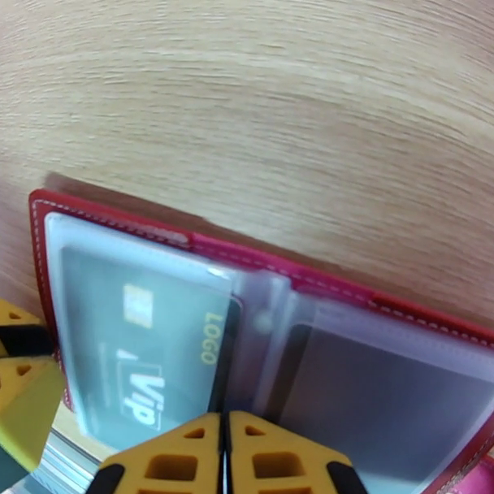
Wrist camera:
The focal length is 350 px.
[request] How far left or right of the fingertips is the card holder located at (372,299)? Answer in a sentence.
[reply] The left/right gap between the gripper fingers and the card holder located at (372,299) measures 0.030 m right.
